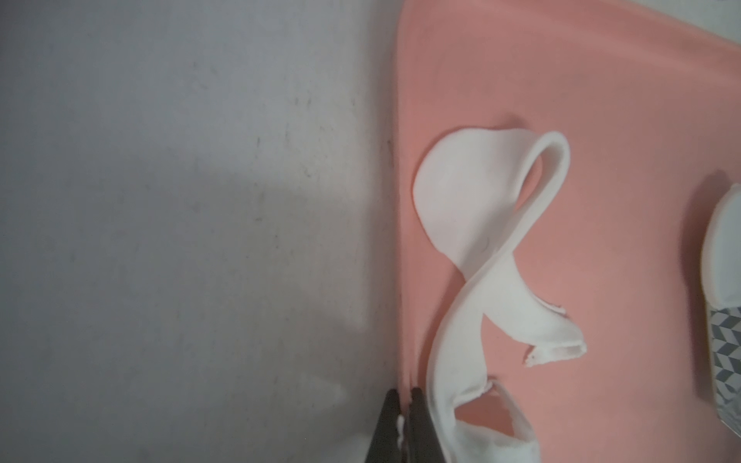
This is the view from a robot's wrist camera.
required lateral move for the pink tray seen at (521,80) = right
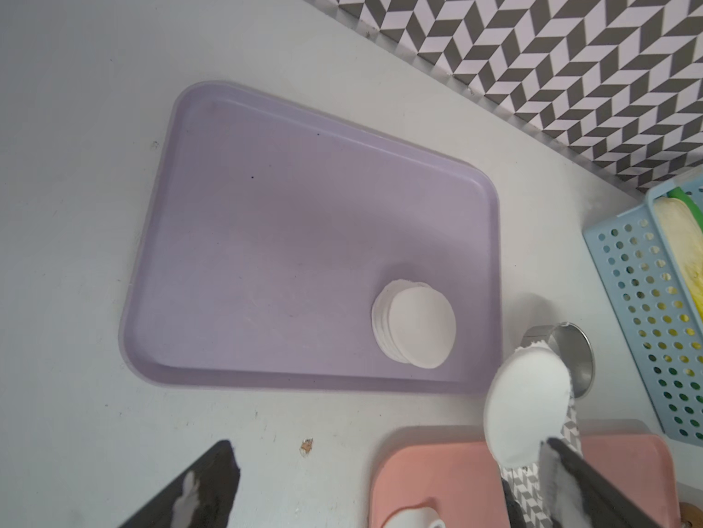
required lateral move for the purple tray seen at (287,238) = left
